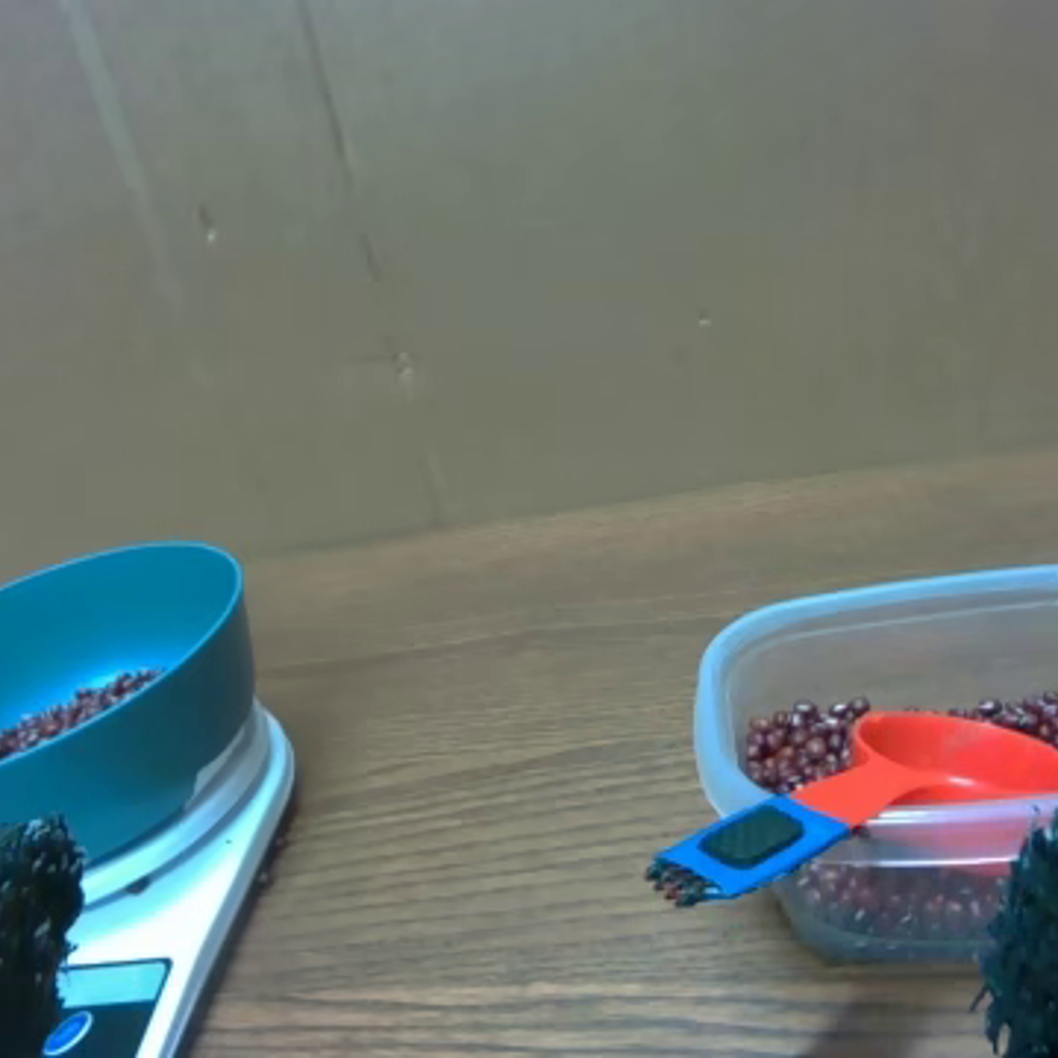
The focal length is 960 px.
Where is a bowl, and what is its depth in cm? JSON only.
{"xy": [133, 606], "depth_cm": 44.5}
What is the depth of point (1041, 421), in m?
0.583
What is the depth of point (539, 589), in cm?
55.3
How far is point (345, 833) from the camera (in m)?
0.395
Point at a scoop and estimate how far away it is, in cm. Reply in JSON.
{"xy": [930, 759], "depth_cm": 28.1}
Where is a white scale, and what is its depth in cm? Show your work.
Location: (166, 894)
Endpoints: (111, 859), (233, 917)
Size in the image = sqrt((233 - 111)**2 + (917 - 859)**2) = 135 px
Real size ~ 5.0 cm
Distance from the camera = focal length * real size / size in the image = 960 * 5.0 / 135 = 35.6 cm
